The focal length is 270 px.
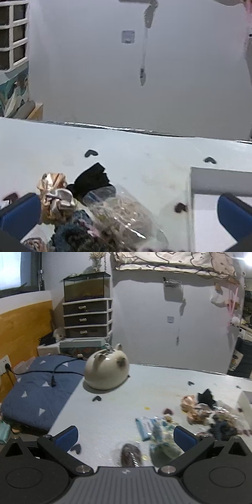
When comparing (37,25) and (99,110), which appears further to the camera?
(99,110)

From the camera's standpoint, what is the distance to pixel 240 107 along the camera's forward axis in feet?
4.198

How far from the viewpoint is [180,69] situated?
48.32 inches

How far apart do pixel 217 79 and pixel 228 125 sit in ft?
0.851

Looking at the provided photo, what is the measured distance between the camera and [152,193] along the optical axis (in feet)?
1.586

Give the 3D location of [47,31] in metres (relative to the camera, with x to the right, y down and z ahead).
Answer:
(-0.371, -0.449, 1.197)

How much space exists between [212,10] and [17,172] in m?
1.027

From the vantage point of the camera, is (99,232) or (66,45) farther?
(66,45)

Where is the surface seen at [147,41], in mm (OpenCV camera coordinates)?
(95, -382, 1184)

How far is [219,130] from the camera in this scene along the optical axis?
1342 millimetres

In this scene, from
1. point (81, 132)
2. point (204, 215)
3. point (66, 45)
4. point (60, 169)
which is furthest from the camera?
point (66, 45)

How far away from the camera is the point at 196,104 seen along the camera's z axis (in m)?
1.292

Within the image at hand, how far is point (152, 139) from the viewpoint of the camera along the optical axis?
0.654 meters

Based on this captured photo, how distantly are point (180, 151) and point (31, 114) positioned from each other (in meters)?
0.874

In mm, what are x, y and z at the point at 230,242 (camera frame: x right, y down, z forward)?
(164, 183, 378)

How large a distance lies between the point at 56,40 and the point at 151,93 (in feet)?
1.709

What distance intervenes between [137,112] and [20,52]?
0.639 meters

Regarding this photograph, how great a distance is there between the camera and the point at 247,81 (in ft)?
3.981

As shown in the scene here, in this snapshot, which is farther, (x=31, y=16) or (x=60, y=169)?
(x=31, y=16)

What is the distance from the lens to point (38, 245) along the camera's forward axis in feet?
1.091

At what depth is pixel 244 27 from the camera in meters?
1.095

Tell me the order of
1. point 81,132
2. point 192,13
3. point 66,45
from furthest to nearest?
point 66,45 > point 192,13 > point 81,132

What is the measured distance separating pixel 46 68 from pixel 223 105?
89.7cm
